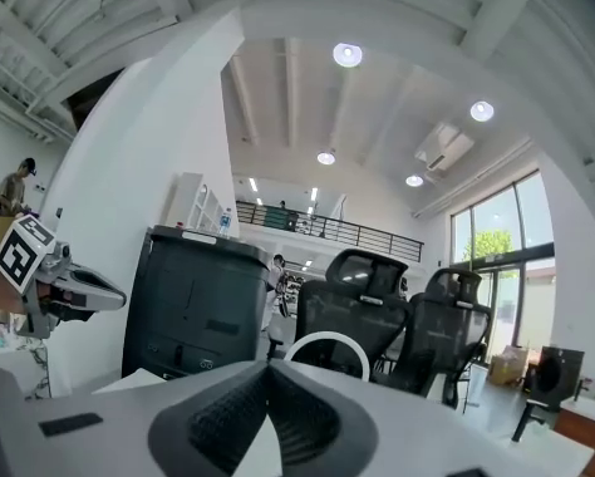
Query: Which is nearest the camera out of the point at x=271, y=181 and the point at x=171, y=305?
Result: That would be the point at x=171, y=305.
Query: Which is nearest the camera out of the point at x=190, y=353 and the point at x=268, y=172?
Result: That would be the point at x=190, y=353.
Query: Which is nearest the camera out of the point at x=365, y=150 and the point at x=343, y=106?
Result: That would be the point at x=343, y=106.
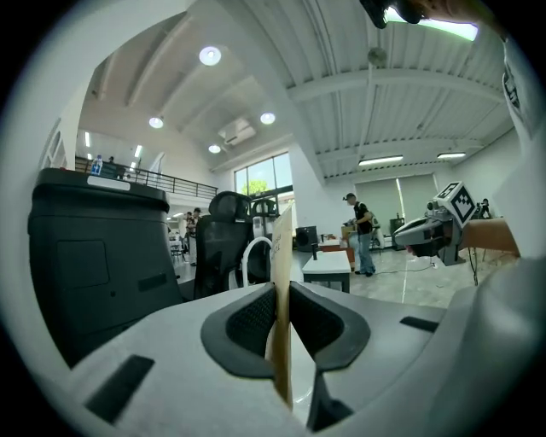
Query: Which is nearest the camera out of the point at x=332, y=313 and the point at x=336, y=121?
Result: That would be the point at x=332, y=313.
Query: Which is nearest the camera out of the point at x=187, y=152 and the point at x=212, y=164?
Result: That would be the point at x=187, y=152.
Query: Which is nearest the camera out of the point at x=247, y=164 and the point at x=276, y=328?
Result: That would be the point at x=276, y=328.
